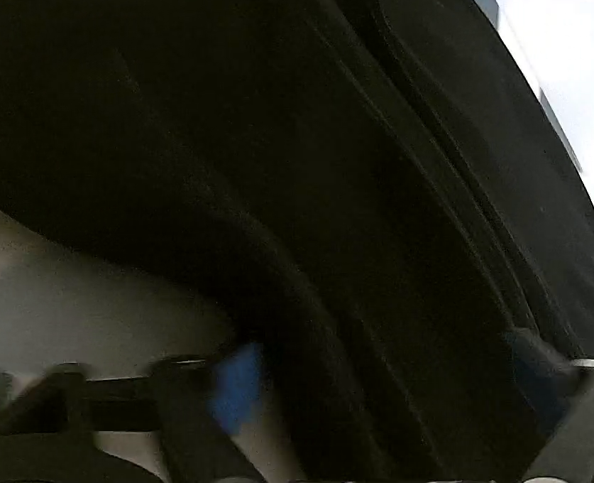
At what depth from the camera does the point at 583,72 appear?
0.473 m

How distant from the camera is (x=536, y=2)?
45.7 cm

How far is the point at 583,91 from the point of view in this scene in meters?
0.485

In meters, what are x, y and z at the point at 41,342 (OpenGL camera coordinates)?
(-0.067, -0.026, -0.124)

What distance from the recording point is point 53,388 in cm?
9.4

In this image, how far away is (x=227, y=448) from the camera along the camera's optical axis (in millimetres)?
75

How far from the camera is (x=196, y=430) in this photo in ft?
0.262

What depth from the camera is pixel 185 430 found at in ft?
0.262

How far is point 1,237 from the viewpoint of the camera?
0.121 m

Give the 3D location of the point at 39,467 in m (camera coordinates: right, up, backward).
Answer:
(-0.038, -0.032, -0.065)

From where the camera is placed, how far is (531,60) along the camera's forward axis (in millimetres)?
494

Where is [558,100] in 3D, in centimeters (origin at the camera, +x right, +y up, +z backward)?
(27.9, 15.2, -50.4)
